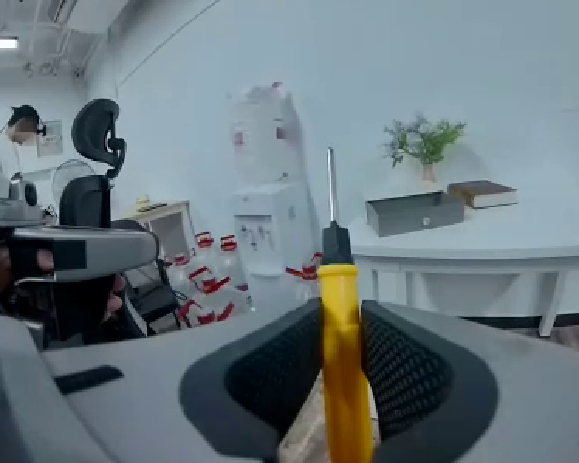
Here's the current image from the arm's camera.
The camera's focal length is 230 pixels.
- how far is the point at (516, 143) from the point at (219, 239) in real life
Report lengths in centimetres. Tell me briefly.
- Estimated: 195.0 cm.
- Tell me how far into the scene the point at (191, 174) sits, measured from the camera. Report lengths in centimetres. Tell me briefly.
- Maybe 184.7 cm.
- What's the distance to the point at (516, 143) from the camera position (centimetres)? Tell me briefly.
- Looks like 62.2 cm.
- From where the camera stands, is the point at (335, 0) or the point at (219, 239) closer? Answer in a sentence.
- That would be the point at (335, 0).
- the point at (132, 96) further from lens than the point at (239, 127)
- yes
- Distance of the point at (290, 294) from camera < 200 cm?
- yes
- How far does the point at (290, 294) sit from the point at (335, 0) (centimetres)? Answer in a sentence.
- They're about 151.3 cm apart.
